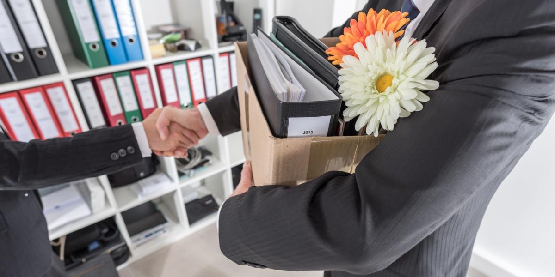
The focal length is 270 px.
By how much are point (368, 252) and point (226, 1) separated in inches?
72.6

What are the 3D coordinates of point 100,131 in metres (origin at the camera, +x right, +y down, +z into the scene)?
(-0.55, -0.02, 0.84)

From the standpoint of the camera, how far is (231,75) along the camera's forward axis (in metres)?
1.67

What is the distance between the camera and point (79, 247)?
1.54 m

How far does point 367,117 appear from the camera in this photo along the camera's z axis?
41 centimetres

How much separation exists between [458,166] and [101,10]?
1386mm

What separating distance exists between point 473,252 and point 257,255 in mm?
1547

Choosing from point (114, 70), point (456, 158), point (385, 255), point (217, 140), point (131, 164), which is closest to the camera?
point (456, 158)

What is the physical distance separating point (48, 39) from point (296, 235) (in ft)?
4.18

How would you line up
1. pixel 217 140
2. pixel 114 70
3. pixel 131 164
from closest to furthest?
1. pixel 131 164
2. pixel 114 70
3. pixel 217 140

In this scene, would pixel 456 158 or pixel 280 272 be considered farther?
pixel 280 272

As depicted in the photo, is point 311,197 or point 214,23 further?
point 214,23

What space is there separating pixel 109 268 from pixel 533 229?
2051mm

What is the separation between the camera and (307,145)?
0.45 m

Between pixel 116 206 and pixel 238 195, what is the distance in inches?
49.3

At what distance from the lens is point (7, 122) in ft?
3.64

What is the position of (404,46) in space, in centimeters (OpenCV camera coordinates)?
(17, -13, 37)

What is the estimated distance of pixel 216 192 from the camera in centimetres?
217

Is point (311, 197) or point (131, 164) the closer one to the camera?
point (311, 197)

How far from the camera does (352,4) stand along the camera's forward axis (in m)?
1.47

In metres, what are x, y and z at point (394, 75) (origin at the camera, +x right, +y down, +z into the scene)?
(0.17, -0.09, 0.39)

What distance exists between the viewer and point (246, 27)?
178 centimetres

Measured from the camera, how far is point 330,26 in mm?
1496
